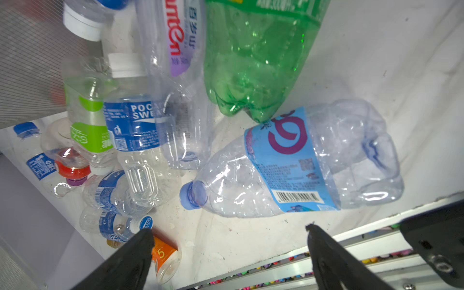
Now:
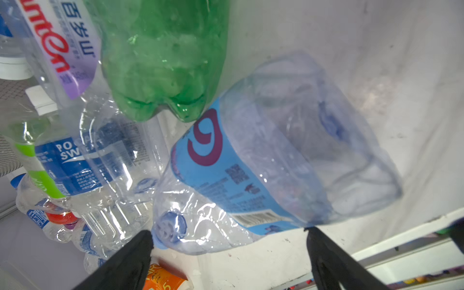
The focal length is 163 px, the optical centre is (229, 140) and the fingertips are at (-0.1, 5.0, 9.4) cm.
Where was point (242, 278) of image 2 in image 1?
[234, 251]
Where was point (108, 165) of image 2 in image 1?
[175, 132]
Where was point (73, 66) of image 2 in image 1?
[182, 52]
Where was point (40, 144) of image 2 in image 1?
[114, 102]
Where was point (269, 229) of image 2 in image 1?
[293, 208]
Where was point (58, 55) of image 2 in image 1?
[176, 43]
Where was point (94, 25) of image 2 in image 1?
[202, 28]
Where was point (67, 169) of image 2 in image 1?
[135, 127]
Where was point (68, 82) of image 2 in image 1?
[175, 63]
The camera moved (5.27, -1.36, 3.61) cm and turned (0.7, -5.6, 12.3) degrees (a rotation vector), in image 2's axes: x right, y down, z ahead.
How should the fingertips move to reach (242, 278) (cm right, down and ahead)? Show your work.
Match in image 1: (234, 251)
Lens distortion: small
Corrected for the turn = (234, 251) rotated by (-0.7, 5.6, -12.3) degrees = (274, 250)
Disparity in x = 274 - 242 = 32 px
Pixels from centre = 274 - 229 = 45 px
Depth = (focal length * move right - pixels from centre * move ahead) / disparity = (163 * 5.27 - 45 * 3.61) / 32 = (859.01 - 162.45) / 32 = 696.56 / 32 = 21.8 cm
Right of the camera ~ 1.8 cm
Down from the camera ~ 17.2 cm
From the fingertips = (right, down, depth) - fingertips = (1.8, 17.2, 21.8) - (-0.1, 5.0, 9.4) = (1.9, 12.2, 12.4) cm
If I closed now, would that point be between the fingertips? no
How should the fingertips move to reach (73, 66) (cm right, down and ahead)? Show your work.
Match in image 1: (182, 52)
Lens distortion: small
Corrected for the turn = (182, 52) rotated by (-0.7, 5.6, -12.3) degrees = (182, 67)
Disparity in x = 182 - 73 = 109 px
Pixels from centre = 182 - 229 = -47 px
Depth = (focal length * move right - pixels from centre * move ahead) / disparity = (163 * 5.27 - (-47) * 3.61) / 109 = (859.01 - (-169.67)) / 109 = 1028.68 / 109 = 9.4 cm
Right of the camera ~ -9.0 cm
Down from the camera ~ -4.0 cm
From the fingertips = (right, down, depth) - fingertips = (-9.0, -4.0, 9.4) - (-0.1, 5.0, 9.4) = (-8.9, -9.0, 0.0) cm
If I closed now, would that point be between the fingertips? no
